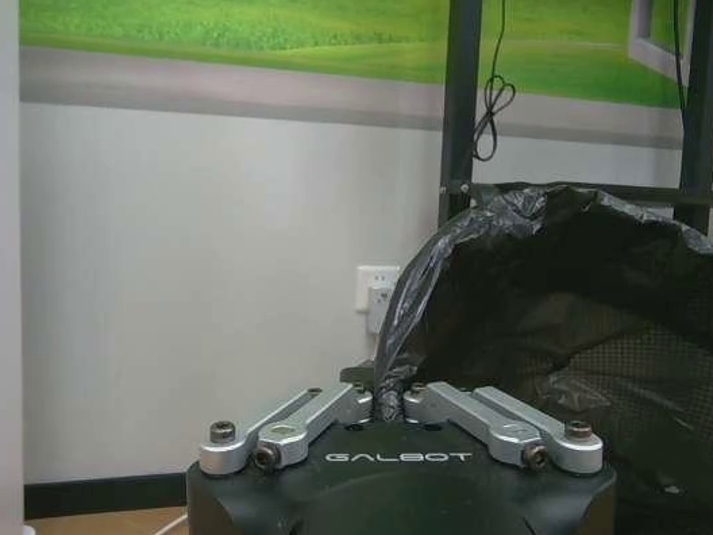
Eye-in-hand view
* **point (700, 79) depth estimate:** 991 mm
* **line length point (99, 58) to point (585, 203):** 842 mm
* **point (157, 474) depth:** 935 mm
